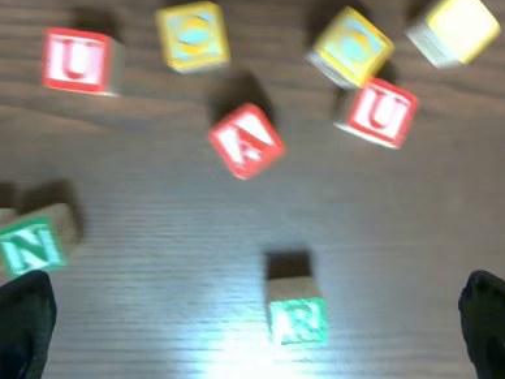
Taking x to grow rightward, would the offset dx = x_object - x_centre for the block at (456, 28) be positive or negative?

positive

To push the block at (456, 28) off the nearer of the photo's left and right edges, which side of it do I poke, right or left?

left

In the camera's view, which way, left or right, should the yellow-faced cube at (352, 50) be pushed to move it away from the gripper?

right

